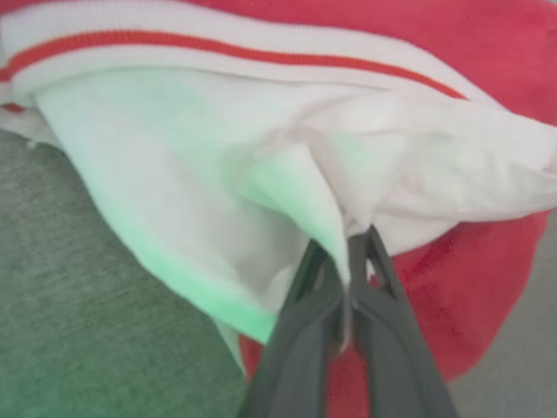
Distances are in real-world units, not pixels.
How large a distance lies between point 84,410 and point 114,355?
0.013m

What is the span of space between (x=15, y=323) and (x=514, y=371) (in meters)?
0.187

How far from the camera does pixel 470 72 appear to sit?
7.68 inches

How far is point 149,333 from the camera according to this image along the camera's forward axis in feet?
0.391

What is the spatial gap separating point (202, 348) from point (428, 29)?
0.165m

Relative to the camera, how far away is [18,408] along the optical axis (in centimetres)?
10.7

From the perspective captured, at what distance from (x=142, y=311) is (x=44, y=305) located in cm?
2.2

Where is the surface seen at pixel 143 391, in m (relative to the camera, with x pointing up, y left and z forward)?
(-0.044, 0.032, 0.117)

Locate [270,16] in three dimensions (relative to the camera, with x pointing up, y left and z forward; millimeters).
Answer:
(70, 3, 149)

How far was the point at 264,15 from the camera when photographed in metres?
0.148

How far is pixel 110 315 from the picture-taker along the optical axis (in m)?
0.117

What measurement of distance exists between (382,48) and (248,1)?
0.058 metres

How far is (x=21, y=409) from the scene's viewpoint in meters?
0.107

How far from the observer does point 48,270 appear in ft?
0.372

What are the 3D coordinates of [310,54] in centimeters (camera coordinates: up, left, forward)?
(5.6, -1.2, 15.0)

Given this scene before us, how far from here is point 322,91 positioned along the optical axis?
144mm

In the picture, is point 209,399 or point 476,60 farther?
point 476,60

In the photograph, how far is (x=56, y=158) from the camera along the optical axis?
118mm
